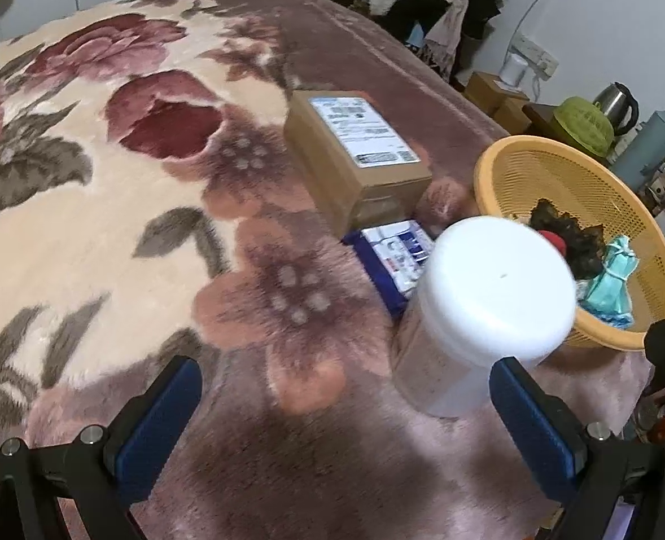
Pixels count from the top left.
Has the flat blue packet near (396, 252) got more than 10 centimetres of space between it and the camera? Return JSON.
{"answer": true}
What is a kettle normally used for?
Boiling water
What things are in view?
Cardboard boxes, blue and white packet, white-lidded jar, yellow basket, kettle, green bowl-like item, floral blanket, gripper
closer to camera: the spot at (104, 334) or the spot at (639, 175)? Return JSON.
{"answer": "spot at (104, 334)"}
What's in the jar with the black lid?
The jar's lid is white, not black, and its contents can't be seen.
